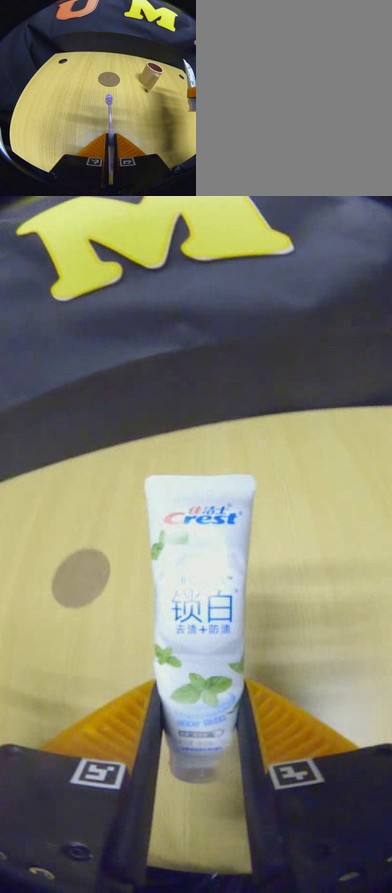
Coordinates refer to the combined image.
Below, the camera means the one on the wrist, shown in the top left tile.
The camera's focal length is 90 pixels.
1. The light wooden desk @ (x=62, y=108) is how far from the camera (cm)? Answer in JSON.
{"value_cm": 27.2}
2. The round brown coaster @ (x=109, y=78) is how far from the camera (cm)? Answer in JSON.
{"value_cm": 34.7}
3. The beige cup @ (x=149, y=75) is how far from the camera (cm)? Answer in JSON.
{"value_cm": 27.2}
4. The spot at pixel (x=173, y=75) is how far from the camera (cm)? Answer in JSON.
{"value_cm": 38.8}
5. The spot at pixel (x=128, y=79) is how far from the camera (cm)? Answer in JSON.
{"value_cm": 34.9}
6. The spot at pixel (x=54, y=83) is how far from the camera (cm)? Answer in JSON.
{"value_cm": 34.2}
